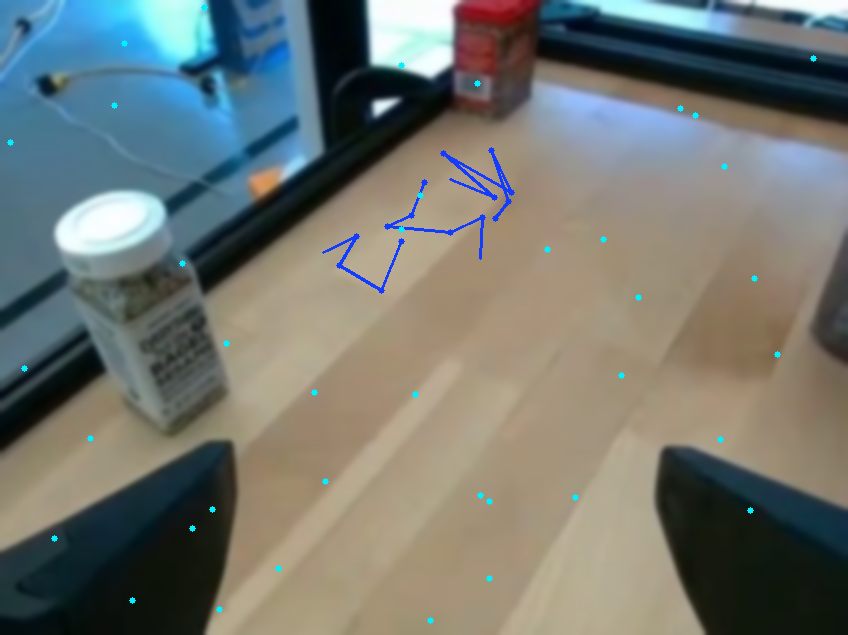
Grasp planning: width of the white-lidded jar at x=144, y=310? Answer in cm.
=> approx. 5.2 cm
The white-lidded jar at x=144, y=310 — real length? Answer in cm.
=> approx. 11.3 cm
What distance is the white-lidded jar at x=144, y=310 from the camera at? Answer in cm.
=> approx. 28.5 cm
